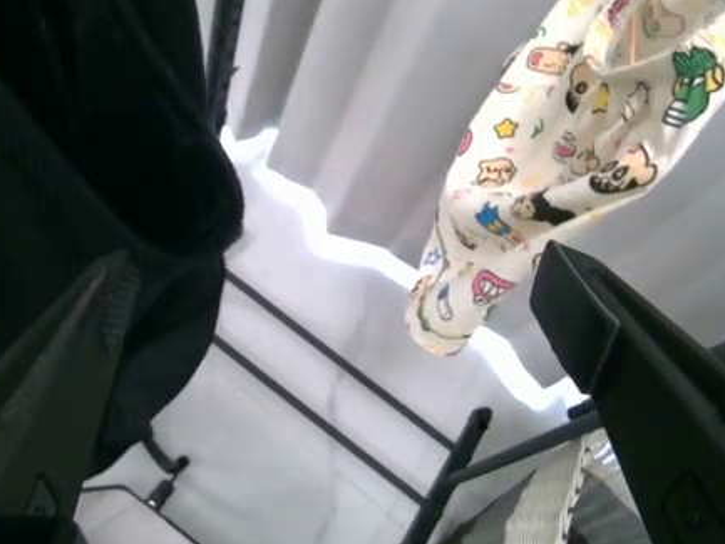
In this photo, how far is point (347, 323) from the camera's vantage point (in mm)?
1286

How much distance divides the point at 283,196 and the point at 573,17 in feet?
3.007

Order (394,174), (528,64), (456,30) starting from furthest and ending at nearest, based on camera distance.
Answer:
(394,174) → (456,30) → (528,64)

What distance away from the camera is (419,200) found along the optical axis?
49.63 inches

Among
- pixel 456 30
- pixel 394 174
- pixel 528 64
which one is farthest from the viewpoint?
pixel 394 174

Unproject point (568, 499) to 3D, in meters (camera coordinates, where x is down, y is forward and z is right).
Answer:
(0.303, 0.756, 0.270)

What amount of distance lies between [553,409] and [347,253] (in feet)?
1.969

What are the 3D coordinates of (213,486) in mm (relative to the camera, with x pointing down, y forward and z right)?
(413, 1015, -288)

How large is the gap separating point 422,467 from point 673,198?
704mm

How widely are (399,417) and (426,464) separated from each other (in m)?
0.112

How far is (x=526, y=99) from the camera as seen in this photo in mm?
596

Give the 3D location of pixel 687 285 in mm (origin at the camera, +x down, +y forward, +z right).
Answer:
(24, 1032, 569)

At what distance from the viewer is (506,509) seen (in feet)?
2.948

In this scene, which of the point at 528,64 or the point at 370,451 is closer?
the point at 528,64

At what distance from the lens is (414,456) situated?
1196mm

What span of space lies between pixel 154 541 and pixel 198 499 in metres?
0.274

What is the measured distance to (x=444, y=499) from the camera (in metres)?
1.138

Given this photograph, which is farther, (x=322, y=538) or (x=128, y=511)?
(x=322, y=538)

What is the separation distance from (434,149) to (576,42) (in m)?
0.600

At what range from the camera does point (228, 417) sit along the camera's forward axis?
3.558 feet

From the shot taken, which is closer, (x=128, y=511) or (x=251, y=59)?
(x=128, y=511)

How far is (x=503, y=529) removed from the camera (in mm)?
857

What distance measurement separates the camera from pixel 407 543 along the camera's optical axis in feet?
3.572
